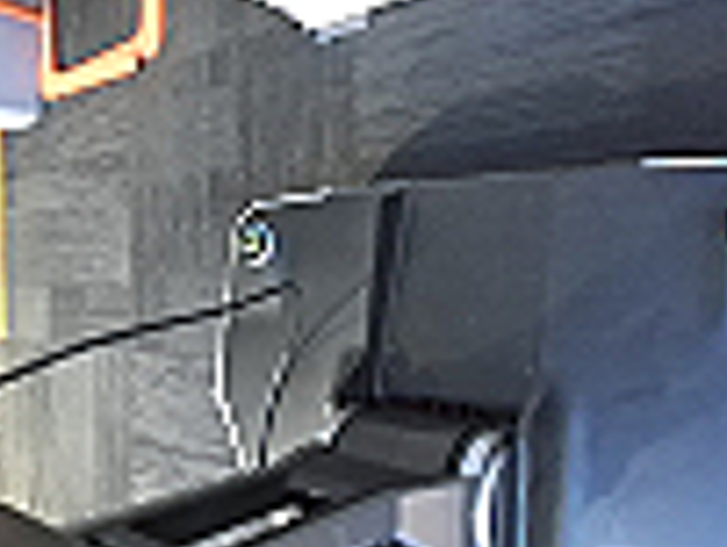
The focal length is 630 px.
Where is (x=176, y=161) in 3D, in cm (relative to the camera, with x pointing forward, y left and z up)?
(134.0, 40.9, 24.4)

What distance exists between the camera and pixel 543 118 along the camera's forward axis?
92.7 cm

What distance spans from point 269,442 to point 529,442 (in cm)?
34.3

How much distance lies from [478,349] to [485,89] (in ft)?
1.502

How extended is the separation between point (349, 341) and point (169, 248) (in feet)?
2.430

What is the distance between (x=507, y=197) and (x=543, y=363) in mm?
196

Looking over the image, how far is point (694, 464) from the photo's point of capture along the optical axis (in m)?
0.548

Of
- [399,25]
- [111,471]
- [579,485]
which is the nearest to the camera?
[579,485]

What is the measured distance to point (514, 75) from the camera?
37.38 inches

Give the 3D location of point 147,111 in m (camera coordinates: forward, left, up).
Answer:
(1.394, 0.493, 0.371)

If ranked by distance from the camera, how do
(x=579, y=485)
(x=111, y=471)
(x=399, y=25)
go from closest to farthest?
(x=579, y=485) → (x=399, y=25) → (x=111, y=471)

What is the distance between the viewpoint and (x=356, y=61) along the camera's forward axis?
109.5 cm

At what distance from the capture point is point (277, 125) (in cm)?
118.9

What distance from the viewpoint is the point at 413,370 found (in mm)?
724

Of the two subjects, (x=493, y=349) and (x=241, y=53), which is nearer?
(x=493, y=349)

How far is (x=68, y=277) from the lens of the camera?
1561mm

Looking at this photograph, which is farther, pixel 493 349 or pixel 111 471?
pixel 111 471

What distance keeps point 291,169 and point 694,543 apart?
85.8 cm

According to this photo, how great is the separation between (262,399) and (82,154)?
103.7 cm

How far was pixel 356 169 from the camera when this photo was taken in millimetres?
1092

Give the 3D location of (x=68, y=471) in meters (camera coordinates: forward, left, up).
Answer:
(1.548, 0.768, -0.516)

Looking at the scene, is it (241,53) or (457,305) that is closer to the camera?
(457,305)

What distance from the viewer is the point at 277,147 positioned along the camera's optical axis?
1189mm
